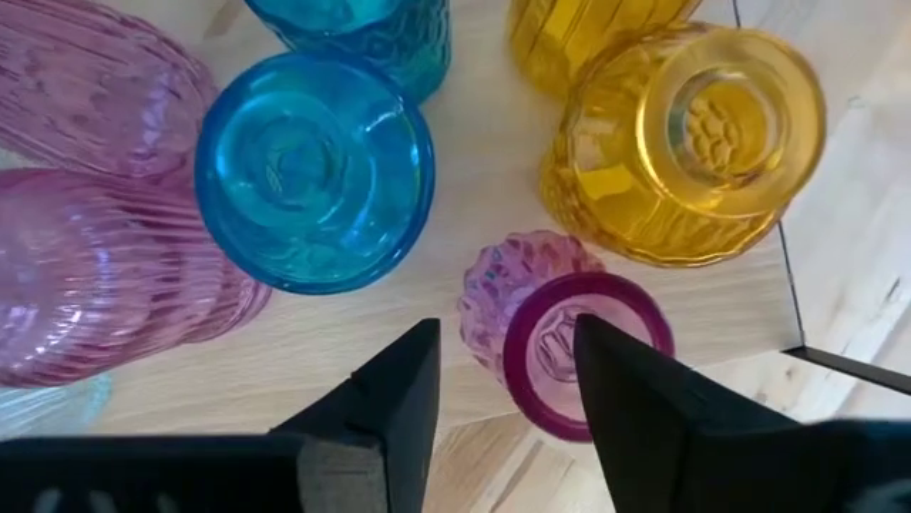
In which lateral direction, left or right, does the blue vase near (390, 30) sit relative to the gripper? left
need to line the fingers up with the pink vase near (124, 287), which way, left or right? left
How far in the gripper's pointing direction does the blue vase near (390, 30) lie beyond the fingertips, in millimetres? around 51 mm
